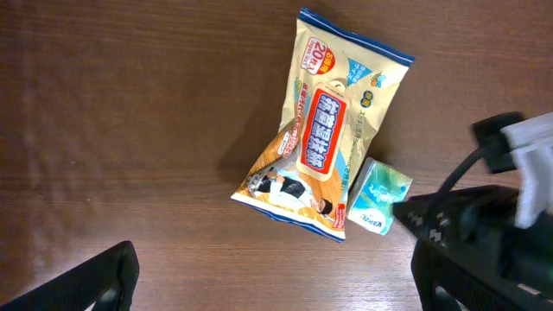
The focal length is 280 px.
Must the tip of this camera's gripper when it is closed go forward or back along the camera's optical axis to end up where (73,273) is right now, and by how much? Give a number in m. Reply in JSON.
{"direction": "back", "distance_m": 0.026}

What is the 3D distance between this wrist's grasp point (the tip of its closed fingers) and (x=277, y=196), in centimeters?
19.7

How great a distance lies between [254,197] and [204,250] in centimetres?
10.3

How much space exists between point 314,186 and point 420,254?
0.200 metres

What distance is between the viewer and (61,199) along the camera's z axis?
315 mm

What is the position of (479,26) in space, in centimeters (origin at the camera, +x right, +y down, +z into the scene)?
(24.6, -15.8, 33.8)

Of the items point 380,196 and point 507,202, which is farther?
point 380,196

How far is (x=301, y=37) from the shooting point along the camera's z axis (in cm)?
29.9

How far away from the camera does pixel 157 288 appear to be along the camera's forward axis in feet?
1.098

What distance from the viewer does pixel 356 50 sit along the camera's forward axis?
305 mm

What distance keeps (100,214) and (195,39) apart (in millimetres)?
228

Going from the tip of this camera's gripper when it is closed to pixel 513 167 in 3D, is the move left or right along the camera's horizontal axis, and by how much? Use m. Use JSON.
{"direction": "right", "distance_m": 0.170}

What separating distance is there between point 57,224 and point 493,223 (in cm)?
42.3

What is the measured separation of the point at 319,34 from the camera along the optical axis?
29.7 centimetres

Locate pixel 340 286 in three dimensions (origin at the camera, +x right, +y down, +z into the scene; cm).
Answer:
(8.0, 16.6, 35.5)

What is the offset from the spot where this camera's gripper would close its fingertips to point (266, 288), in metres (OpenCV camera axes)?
(-0.013, 0.130, 0.252)

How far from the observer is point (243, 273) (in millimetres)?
342

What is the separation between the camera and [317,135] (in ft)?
0.978

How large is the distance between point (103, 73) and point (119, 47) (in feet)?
0.114

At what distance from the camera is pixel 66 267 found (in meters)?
0.323

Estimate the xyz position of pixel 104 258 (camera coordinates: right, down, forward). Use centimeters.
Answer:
(-4.9, 2.9, 7.8)

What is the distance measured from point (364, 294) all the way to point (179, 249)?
239 mm

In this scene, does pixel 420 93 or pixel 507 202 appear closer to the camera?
pixel 507 202

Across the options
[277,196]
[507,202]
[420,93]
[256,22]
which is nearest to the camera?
[507,202]

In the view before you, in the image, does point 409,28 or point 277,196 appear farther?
point 409,28

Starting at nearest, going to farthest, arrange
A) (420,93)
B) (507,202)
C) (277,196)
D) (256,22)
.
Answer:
(507,202)
(277,196)
(256,22)
(420,93)

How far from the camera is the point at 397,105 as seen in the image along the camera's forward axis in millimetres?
338
